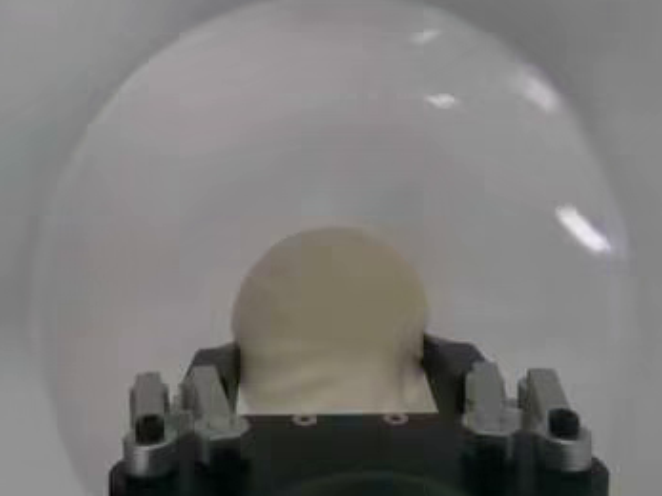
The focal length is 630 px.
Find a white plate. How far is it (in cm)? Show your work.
Position in the image: (170, 193)
Endpoints: (37, 256), (619, 217)
Apparent size = √((619 - 37)² + (256 - 217)²) = 583 px
True size ≈ 30.4 cm
Depth = focal length · true size / apparent size = 630 · 30.4 / 583 = 32.9 cm
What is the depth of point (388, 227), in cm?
33.9
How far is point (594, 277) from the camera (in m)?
0.35
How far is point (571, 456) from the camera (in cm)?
14.9
